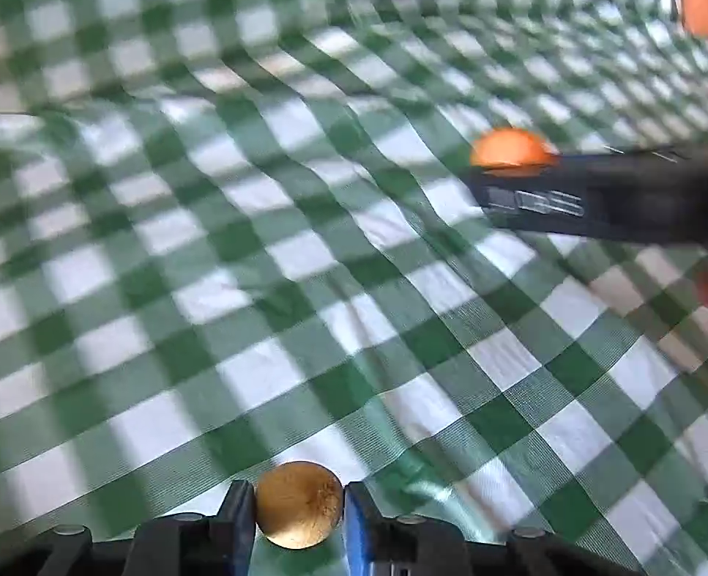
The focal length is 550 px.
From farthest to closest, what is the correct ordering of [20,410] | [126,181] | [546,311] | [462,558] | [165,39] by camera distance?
[165,39]
[126,181]
[546,311]
[20,410]
[462,558]

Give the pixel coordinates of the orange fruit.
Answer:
[509,150]

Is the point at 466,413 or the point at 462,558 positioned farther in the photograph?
the point at 466,413

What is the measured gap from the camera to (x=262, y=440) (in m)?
0.241

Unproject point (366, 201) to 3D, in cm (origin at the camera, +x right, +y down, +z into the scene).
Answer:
(0.8, -5.6, 35.2)

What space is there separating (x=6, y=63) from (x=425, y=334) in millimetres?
395

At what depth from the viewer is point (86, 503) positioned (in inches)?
8.21

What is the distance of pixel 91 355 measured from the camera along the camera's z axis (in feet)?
0.855

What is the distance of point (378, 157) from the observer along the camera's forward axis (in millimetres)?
384

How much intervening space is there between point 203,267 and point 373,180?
0.429ft

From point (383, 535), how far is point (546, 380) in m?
0.202

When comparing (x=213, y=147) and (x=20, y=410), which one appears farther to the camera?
(x=213, y=147)

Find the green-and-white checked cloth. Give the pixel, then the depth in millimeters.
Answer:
(171, 255), 305 millimeters

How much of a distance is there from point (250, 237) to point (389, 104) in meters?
0.167

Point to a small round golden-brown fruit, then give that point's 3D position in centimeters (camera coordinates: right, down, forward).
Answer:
(299,504), at (-1.3, 5.3, 12.6)

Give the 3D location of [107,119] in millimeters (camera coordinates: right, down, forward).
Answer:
(-178, -130, 361)

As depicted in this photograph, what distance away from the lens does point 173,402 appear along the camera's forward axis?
0.249 metres

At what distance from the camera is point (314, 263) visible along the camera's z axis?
1.032 feet

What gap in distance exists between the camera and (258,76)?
17.81 inches

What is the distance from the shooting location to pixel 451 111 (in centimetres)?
41.1
